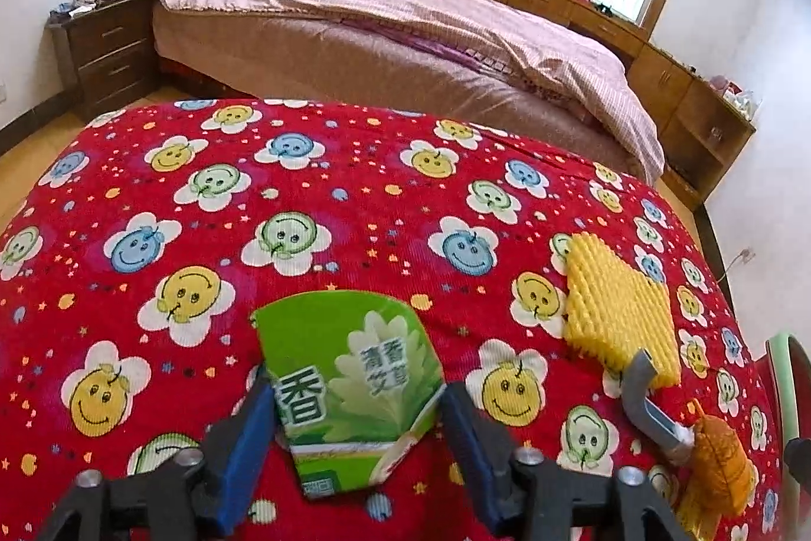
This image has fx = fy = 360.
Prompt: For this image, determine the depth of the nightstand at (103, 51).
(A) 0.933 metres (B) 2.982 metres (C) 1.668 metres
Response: A

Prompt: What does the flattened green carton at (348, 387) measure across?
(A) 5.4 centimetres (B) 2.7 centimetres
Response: A

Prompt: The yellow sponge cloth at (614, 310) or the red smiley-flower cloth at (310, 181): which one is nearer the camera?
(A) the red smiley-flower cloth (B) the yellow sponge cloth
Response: B

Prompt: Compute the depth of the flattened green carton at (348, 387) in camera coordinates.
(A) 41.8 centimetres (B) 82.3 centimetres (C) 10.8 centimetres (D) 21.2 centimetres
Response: C

